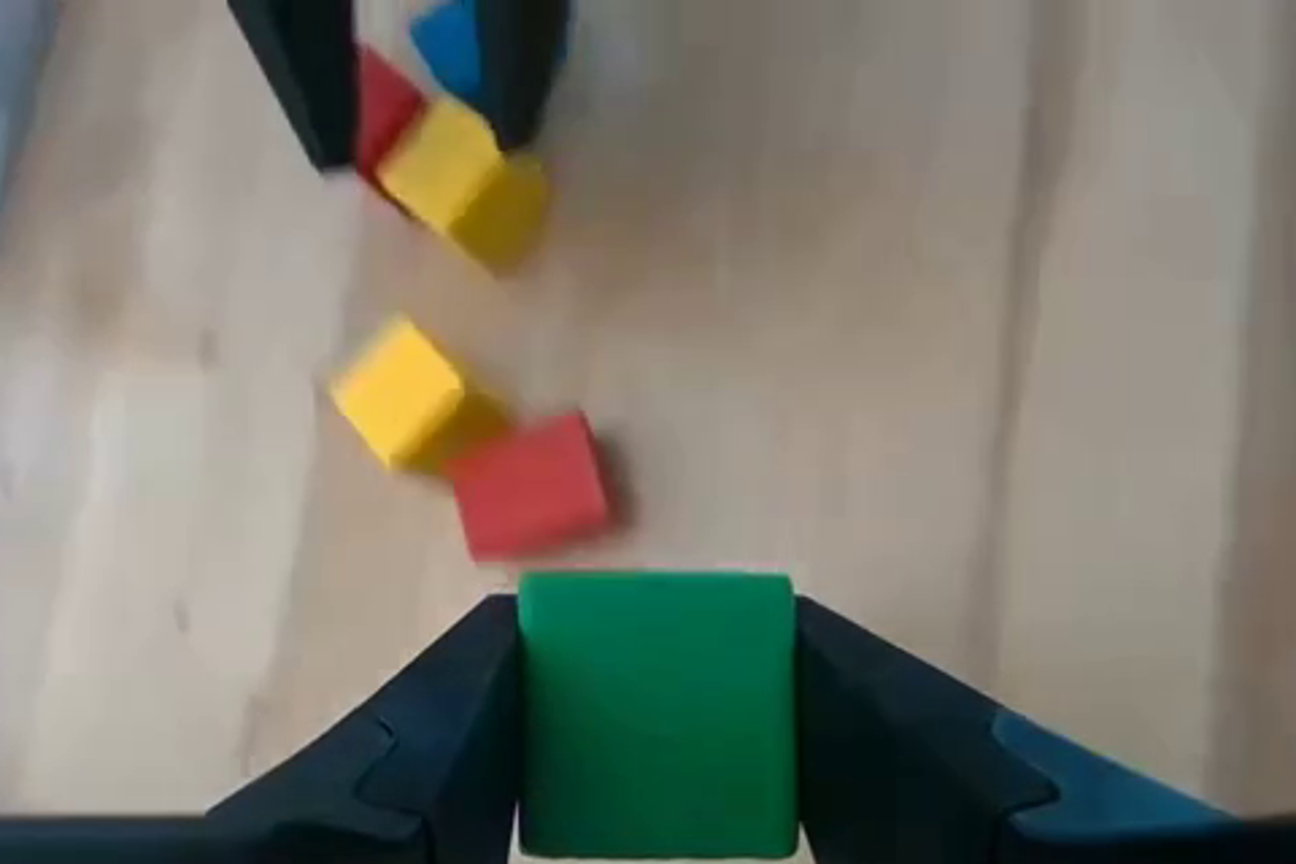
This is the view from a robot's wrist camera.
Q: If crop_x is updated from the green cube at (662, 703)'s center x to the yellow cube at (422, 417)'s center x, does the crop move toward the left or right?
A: left
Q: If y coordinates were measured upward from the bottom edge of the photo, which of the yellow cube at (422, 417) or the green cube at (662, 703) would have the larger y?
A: the yellow cube
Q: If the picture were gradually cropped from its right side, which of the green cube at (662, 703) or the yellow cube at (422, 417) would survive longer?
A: the yellow cube
